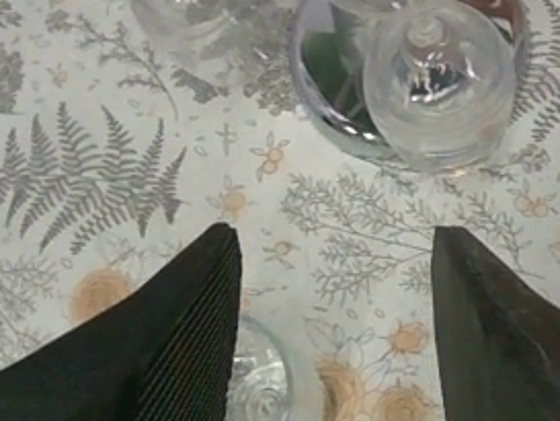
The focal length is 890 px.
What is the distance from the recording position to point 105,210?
560mm

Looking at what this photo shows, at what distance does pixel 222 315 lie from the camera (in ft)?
0.419

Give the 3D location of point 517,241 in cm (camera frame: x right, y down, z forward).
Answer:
(13.3, 1.7, 49.0)

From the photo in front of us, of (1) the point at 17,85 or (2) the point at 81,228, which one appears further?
(1) the point at 17,85

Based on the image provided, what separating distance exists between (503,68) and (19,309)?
1.086 feet

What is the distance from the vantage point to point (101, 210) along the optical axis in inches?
22.08

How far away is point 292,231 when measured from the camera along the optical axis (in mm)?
526

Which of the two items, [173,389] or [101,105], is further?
[101,105]

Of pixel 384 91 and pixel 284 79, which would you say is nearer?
pixel 384 91

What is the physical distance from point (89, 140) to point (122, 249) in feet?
0.259

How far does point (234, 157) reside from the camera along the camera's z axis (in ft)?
1.803

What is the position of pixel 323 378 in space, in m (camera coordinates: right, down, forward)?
(0.024, 0.092, 0.496)

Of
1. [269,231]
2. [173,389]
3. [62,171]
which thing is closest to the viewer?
[173,389]

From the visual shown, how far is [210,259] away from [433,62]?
270 millimetres

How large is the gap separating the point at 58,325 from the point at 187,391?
46.0 centimetres

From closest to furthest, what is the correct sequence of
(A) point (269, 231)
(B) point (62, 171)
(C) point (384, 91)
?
1. (C) point (384, 91)
2. (A) point (269, 231)
3. (B) point (62, 171)

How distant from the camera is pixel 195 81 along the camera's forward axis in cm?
57.3

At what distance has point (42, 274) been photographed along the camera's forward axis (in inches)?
21.96

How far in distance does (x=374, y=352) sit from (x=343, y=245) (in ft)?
0.209

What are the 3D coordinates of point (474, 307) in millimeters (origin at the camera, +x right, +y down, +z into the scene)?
(24, 12, 109)

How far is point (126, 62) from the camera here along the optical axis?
1.936 feet

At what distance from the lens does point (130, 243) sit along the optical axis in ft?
1.803

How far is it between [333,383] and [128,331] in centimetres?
40.4
